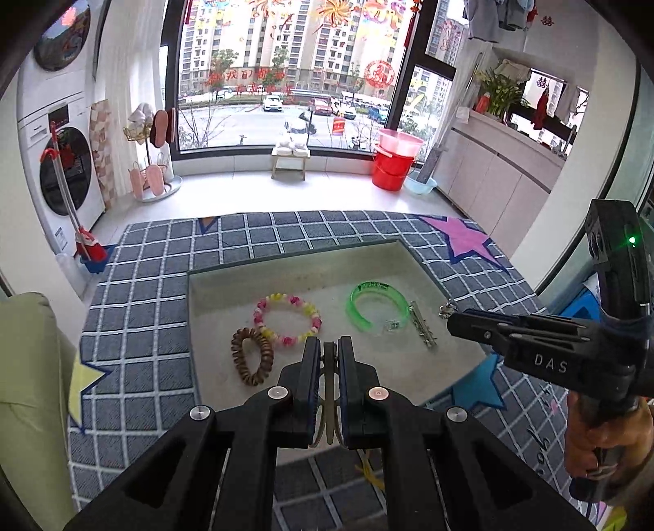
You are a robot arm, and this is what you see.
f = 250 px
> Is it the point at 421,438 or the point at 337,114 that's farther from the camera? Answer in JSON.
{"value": "point at 337,114"}
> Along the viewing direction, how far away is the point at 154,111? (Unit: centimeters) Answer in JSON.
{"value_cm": 103.6}
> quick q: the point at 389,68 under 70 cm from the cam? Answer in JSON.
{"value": false}
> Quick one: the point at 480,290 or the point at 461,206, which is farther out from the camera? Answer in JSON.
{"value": "point at 461,206"}
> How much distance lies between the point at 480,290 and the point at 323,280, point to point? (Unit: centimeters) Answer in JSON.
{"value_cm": 26.4}
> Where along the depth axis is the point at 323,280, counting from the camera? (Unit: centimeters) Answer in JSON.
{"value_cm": 32.0}
